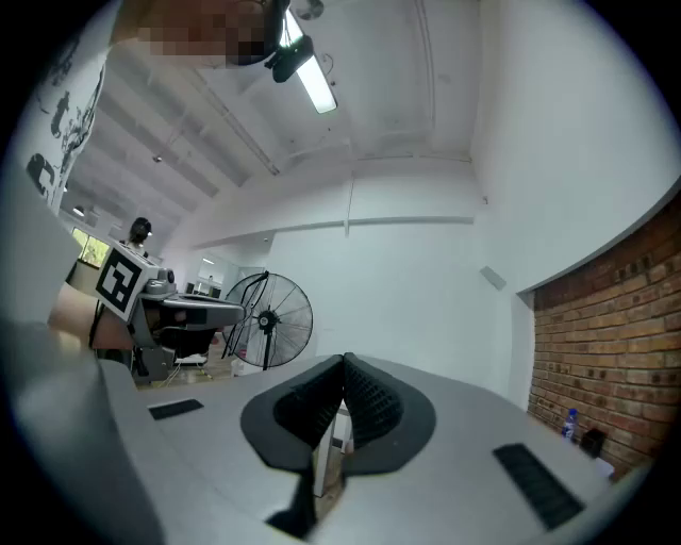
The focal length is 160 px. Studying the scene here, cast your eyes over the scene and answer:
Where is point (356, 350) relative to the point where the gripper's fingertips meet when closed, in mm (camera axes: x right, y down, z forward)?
(132, 631, 1195)

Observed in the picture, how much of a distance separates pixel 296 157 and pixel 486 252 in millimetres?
3129

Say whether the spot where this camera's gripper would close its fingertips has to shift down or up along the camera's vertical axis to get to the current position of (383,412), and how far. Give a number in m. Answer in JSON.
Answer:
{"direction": "down", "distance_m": 0.018}

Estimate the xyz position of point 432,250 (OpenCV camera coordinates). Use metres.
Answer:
(0.834, -0.196, 1.366)

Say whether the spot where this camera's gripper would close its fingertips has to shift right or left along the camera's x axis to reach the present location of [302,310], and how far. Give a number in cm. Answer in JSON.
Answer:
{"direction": "left", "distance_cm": 35.1}

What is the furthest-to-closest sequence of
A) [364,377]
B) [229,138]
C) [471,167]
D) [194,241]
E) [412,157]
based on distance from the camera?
[194,241] → [229,138] → [412,157] → [471,167] → [364,377]

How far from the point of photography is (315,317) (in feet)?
5.037

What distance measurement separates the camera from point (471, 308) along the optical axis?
109.3 cm

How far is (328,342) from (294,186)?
2.295 meters

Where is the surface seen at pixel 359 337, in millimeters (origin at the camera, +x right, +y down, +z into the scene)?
(145, 578, 1334)

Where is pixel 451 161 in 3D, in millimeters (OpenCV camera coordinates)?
(1375, -1393, 1549)

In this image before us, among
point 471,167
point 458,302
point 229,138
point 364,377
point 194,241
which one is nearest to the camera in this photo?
point 364,377

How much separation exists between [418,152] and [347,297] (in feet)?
6.807

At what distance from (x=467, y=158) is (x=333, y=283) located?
92.09 inches

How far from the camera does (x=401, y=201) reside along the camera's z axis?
158.4 cm

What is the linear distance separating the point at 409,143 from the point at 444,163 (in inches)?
21.08

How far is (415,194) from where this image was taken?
5.126ft

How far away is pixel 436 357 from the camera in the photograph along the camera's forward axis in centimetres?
107.0

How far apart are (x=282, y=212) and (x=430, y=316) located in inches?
88.66

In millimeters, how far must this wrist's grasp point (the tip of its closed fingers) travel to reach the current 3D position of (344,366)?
16

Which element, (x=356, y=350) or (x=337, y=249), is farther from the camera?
(x=337, y=249)

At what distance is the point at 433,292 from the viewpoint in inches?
49.17

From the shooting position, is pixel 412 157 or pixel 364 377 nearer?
pixel 364 377

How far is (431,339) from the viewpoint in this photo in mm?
1134

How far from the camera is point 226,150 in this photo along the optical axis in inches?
87.51

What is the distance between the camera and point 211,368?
1.930m

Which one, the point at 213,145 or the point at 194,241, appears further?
the point at 194,241
